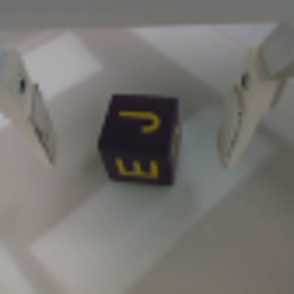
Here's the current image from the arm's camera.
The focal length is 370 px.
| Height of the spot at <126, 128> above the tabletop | 34 mm. |
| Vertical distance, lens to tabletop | 170 mm. |
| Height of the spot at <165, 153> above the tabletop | 32 mm. |
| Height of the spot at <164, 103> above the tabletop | 35 mm. |
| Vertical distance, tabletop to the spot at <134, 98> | 35 mm. |
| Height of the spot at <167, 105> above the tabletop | 35 mm. |
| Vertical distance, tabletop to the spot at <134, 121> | 34 mm. |
